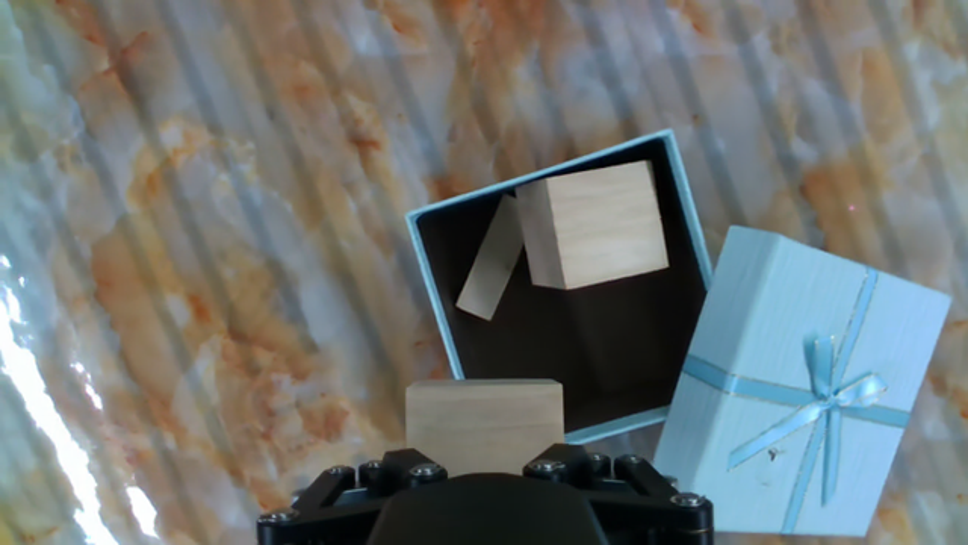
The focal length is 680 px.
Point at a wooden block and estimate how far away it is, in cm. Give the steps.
Location: (586, 211)
Opposite edges: (523, 240), (658, 213)
Size in pixels = √((658 − 523)² + (240 − 213)²) = 138 px
Real size ≈ 7.9 cm
Distance from the camera = focal length × real size ÷ size in pixels = 680 × 7.9 ÷ 138 = 38.9 cm
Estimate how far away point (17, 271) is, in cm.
44.6
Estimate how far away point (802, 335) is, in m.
0.343
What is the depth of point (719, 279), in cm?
34.7
